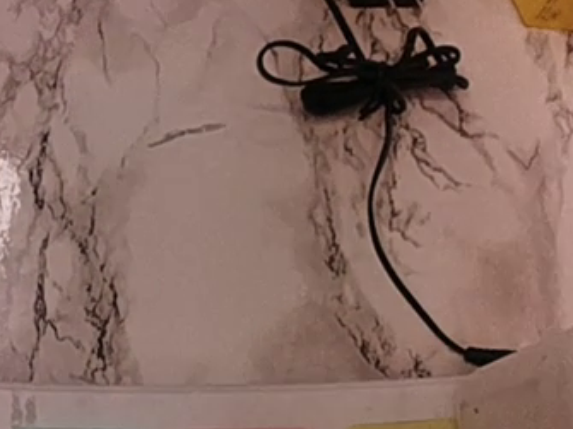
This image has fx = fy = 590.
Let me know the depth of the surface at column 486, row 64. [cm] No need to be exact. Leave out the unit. 25
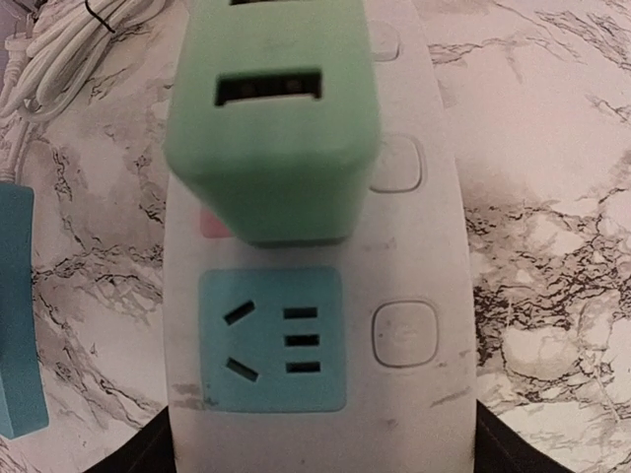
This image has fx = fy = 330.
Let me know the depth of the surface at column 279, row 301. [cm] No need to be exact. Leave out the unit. 7
